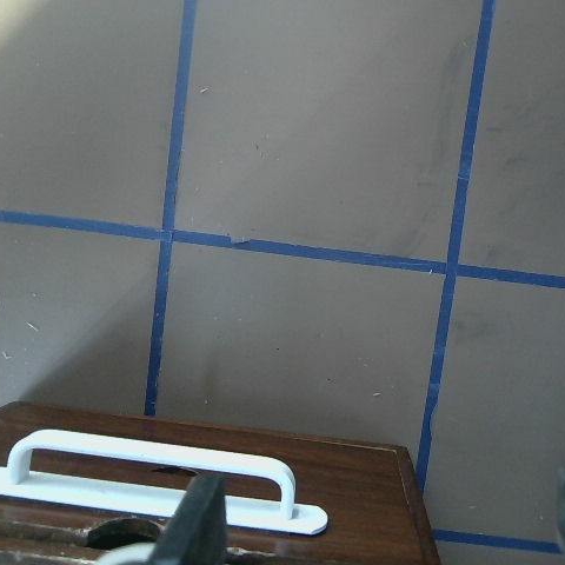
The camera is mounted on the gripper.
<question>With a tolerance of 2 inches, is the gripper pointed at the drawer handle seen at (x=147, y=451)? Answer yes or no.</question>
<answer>No</answer>
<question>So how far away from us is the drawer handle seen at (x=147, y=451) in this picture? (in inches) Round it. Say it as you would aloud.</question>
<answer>Twelve inches</answer>
